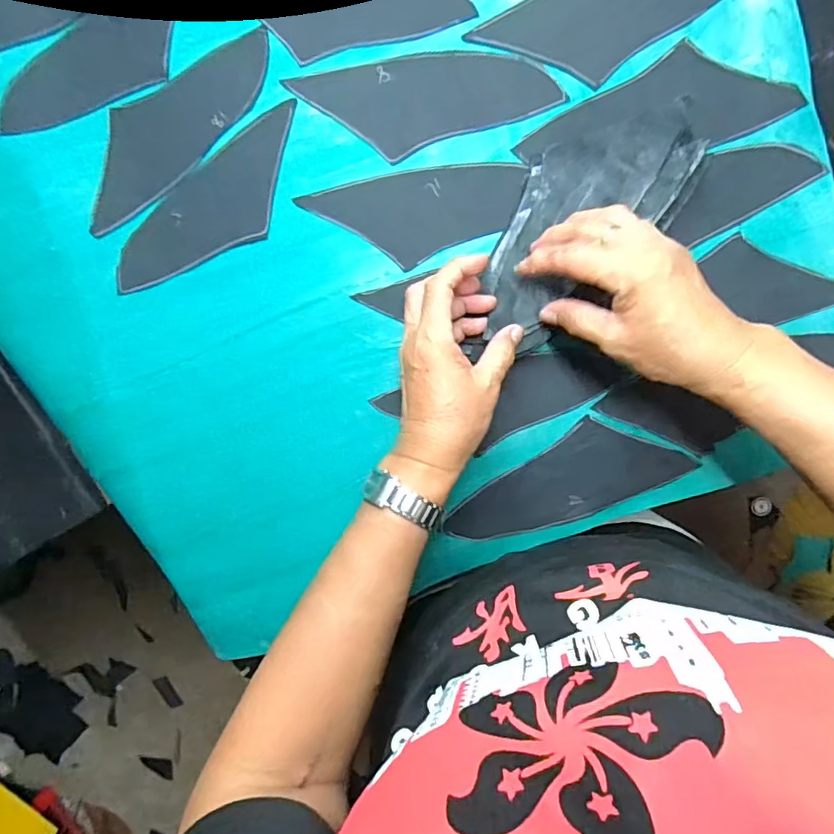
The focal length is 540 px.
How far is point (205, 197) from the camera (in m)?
0.416
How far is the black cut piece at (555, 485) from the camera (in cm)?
43.8
